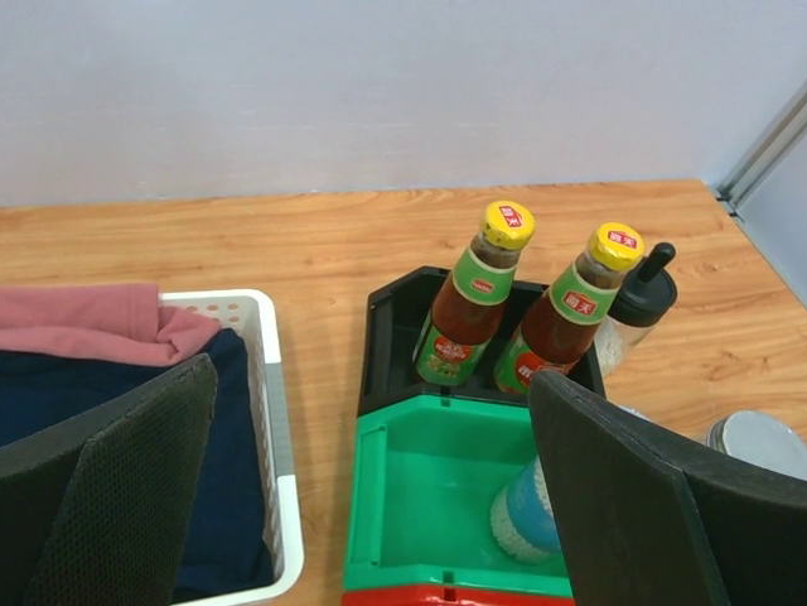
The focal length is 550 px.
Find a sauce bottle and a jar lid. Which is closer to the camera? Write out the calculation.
Sauce bottle: pixel (463, 321), depth ≈ 38.8 cm
Jar lid: pixel (748, 434), depth ≈ 31.6 cm
Depths: 31.6 < 38.8
Closer to the camera: jar lid
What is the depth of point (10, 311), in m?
0.358
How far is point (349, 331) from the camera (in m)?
0.499
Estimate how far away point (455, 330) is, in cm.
39.6
